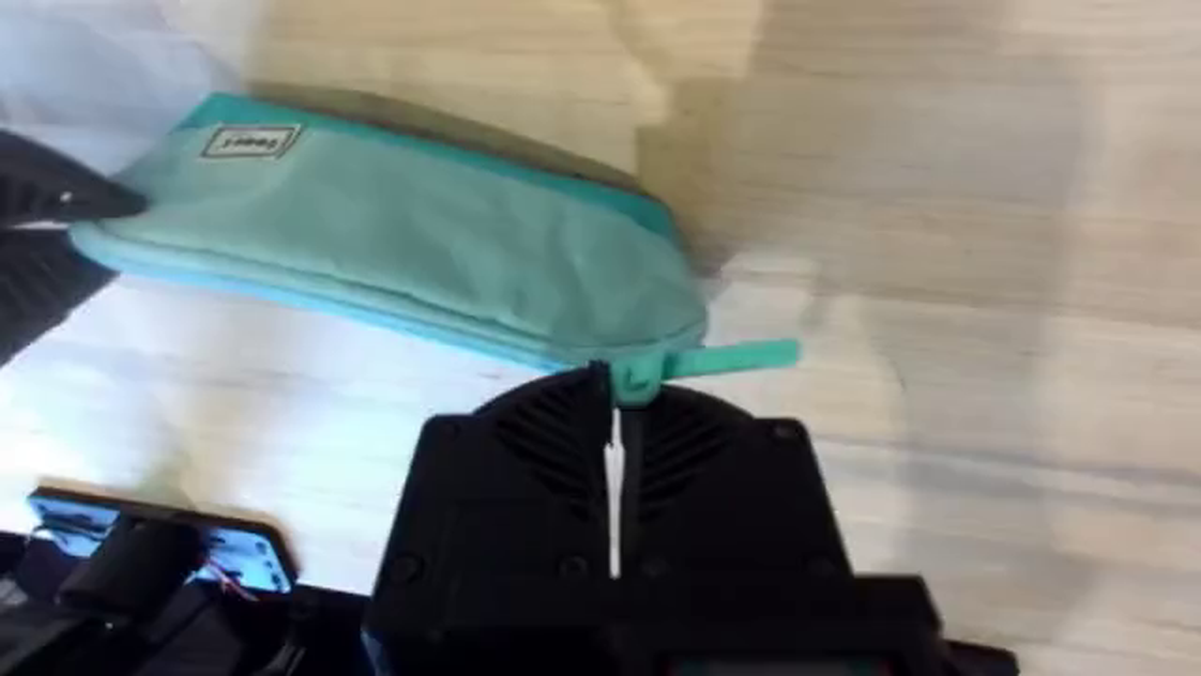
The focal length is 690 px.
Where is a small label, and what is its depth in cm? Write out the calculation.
Position in the image: (239, 139)
Edge pixels: (208, 143), (293, 140)
Size in the image = √((293 - 208)² + (143 - 140)²) = 85 px
True size ≈ 3.3 cm
Distance from the camera = focal length · true size / size in the image = 690 · 3.3 / 85 = 26.8 cm
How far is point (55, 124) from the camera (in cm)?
32.0
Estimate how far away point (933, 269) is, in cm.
28.9
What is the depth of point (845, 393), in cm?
33.4
